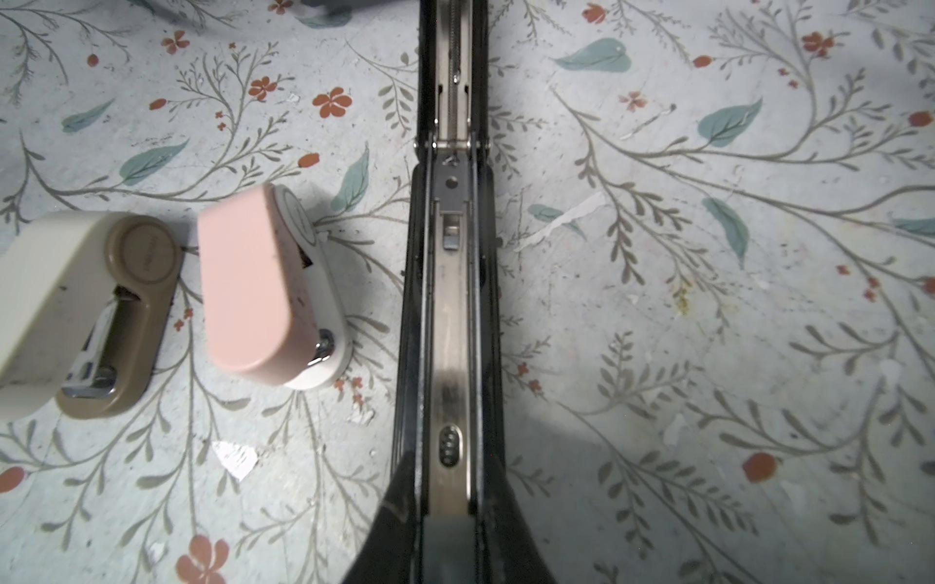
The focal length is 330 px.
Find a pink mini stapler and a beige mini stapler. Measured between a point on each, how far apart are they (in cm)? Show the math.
Pink mini stapler: pixel (263, 288), depth ≈ 8.6 cm
Beige mini stapler: pixel (76, 313), depth ≈ 9.9 cm
Offset across the image ≈ 6.4 cm
Depth offset = 9.9 − 8.6 = 1.3 cm
Straight-line distance = √(offset across the image² + depth offset²) = √(6.4² + 1.3²) = 6.5 cm
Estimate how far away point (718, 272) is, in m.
0.120
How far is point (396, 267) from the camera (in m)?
0.127
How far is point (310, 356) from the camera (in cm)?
9.1
